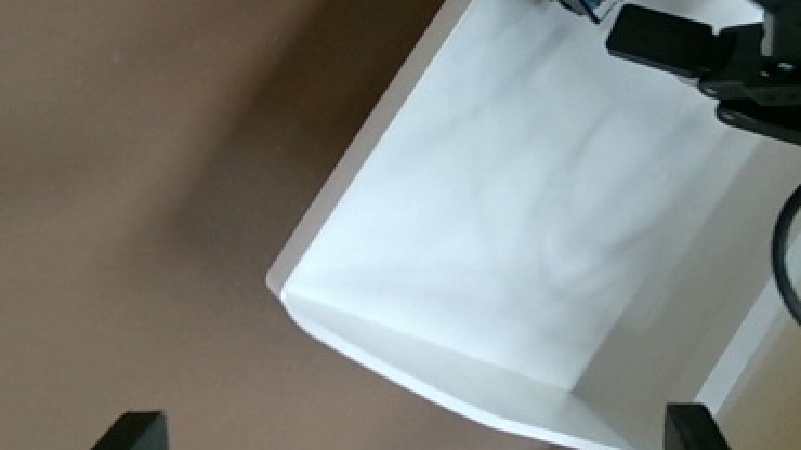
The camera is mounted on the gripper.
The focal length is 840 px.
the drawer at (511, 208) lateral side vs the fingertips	Right.
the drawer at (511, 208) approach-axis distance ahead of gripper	22.2 cm.
